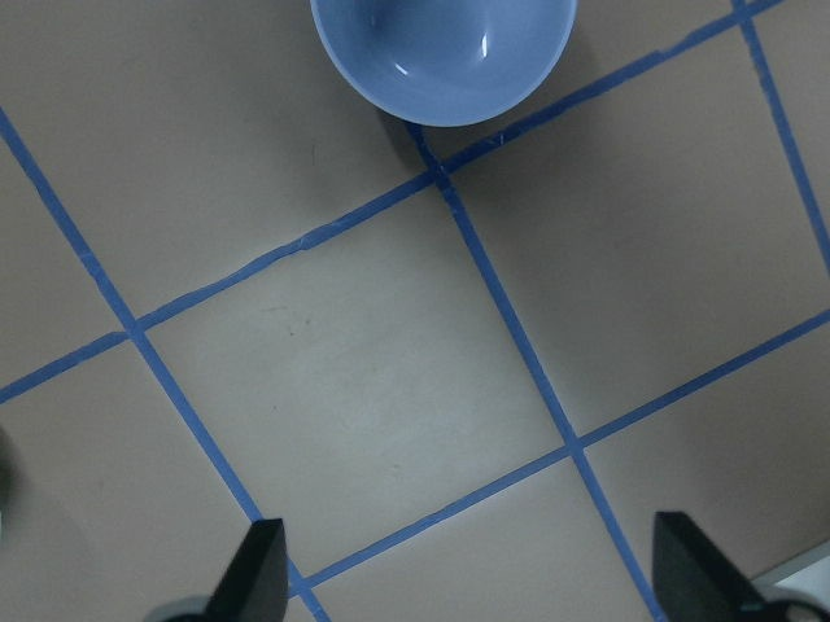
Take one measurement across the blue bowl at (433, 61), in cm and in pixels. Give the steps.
Actual size ≈ 12.6 cm
Opposite edges: (333, 62), (555, 62)
Size in the image = 555 − 333 = 222 px
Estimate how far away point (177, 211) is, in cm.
40.8
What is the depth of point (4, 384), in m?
0.420
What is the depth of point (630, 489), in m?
0.481
